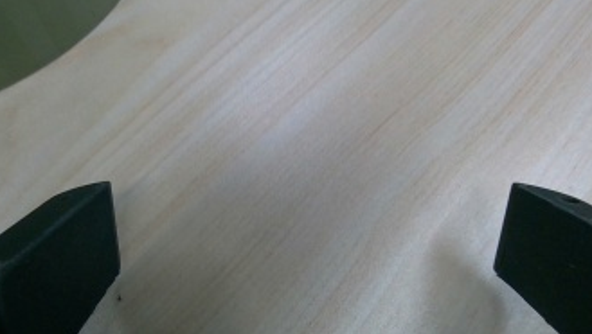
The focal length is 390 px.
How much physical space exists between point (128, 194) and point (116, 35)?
2.47 inches

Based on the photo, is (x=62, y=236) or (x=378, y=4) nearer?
(x=62, y=236)

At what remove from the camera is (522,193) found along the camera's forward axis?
0.081 meters

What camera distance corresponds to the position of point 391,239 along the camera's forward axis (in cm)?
10.5

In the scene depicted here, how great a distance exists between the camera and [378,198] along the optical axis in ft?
0.363

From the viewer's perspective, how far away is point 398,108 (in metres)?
0.125

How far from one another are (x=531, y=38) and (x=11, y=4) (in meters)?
0.168

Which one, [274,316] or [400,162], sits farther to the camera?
[400,162]

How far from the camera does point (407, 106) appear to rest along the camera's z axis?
4.95 inches

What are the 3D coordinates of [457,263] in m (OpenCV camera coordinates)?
(0.042, 0.025, 0.104)

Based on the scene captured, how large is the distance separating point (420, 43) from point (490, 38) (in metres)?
0.026

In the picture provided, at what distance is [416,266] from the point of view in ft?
0.336

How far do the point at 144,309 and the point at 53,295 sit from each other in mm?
34

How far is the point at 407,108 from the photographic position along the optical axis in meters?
0.126

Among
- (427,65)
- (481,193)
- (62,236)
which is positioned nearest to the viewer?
(62,236)

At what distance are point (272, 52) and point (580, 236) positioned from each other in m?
0.099

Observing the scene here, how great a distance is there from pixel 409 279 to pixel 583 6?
5.13 inches

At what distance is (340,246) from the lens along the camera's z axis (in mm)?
103

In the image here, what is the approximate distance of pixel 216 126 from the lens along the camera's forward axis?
0.118m

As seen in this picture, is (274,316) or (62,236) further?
(274,316)

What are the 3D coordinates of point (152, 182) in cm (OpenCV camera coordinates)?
(-4.1, 0.4, 10.8)

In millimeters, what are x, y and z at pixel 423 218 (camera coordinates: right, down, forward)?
(35, 14, 109)

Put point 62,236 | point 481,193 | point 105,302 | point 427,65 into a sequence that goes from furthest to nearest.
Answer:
point 427,65 → point 481,193 → point 105,302 → point 62,236
